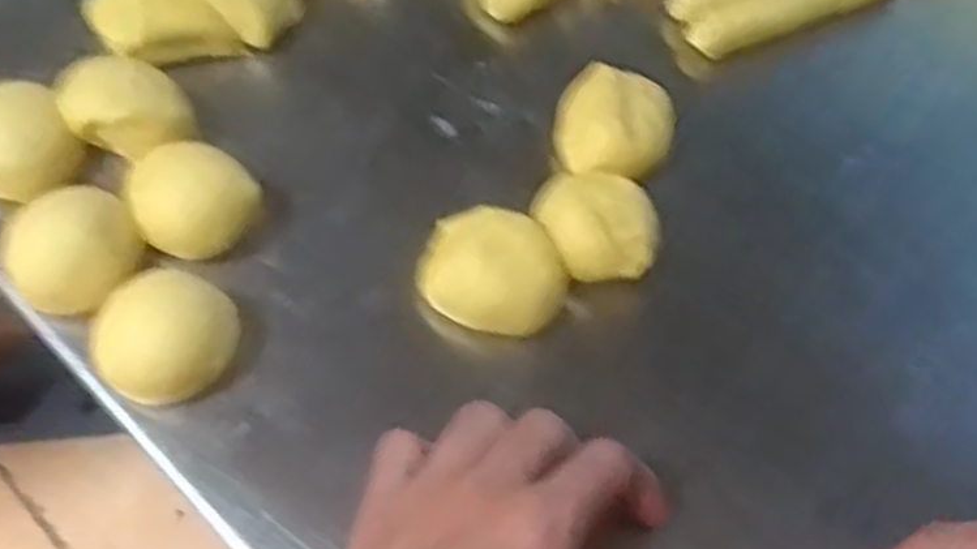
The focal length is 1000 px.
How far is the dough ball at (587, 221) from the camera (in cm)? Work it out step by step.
Edge pixels: (530, 214), (657, 214)
True size ≈ 4.9 cm
Size in pixels = 657 − 530 = 127 px
Distance = focal length × true size / size in pixels = 1000 × 4.9 / 127 = 38.6 cm
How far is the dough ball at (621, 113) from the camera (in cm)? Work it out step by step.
Edge pixels: (553, 120), (675, 120)
True size ≈ 5.0 cm
Size in pixels = 675 − 553 = 122 px
Distance = focal length × true size / size in pixels = 1000 × 5.0 / 122 = 41.0 cm
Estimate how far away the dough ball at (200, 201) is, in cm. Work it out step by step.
Edge pixels: (123, 197), (262, 197)
True size ≈ 5.2 cm
Size in pixels = 262 − 123 = 139 px
Distance = focal length × true size / size in pixels = 1000 × 5.2 / 139 = 37.4 cm
